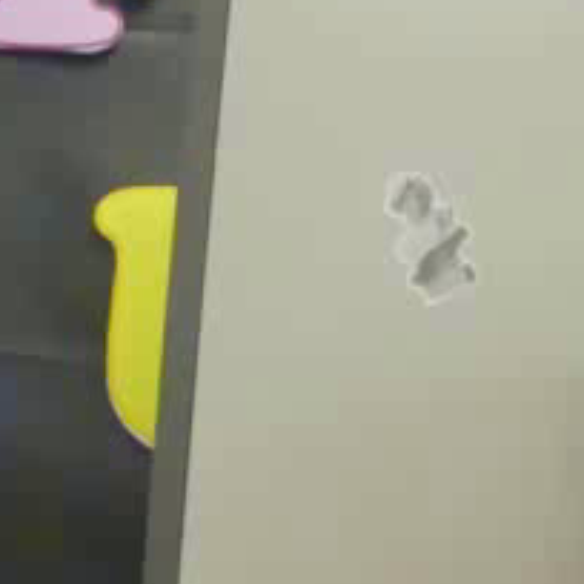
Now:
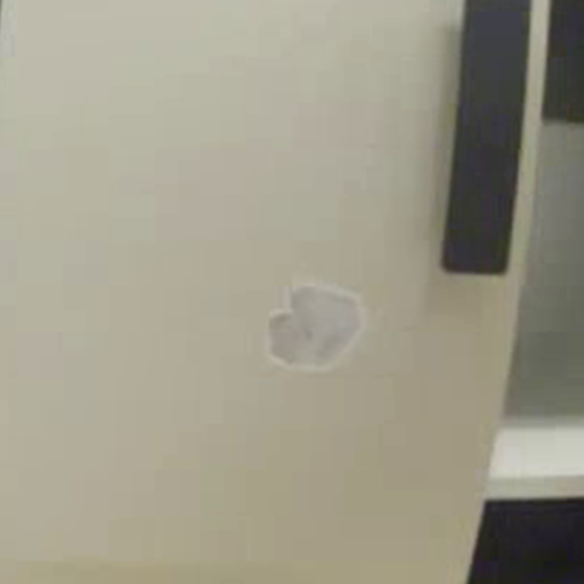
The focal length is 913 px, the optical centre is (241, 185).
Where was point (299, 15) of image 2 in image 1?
[495, 366]
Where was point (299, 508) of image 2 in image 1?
out of view
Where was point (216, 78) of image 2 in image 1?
[414, 432]
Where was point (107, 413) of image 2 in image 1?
out of view
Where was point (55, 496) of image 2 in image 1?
out of view
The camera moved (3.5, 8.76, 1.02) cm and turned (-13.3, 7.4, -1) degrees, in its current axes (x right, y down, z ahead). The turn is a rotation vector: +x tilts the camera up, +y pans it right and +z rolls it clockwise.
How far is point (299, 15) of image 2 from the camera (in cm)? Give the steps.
Match in image 1: (495, 366)
Lens distortion: too large to triangulate
Estimated depth ≈ 41.0 cm
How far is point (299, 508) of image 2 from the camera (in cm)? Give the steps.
Match in image 1: out of view, so can't triangulate
Estimated depth ≈ 44.0 cm
